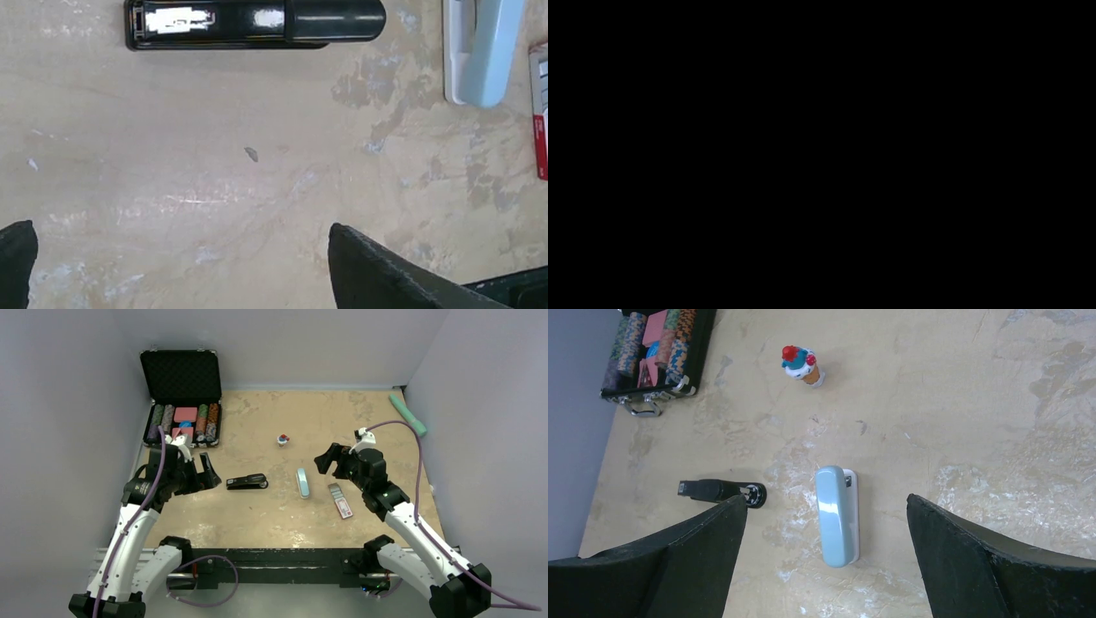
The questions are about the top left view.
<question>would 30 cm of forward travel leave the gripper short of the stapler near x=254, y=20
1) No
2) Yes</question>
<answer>1</answer>
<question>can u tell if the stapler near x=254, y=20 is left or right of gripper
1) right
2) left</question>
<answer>1</answer>
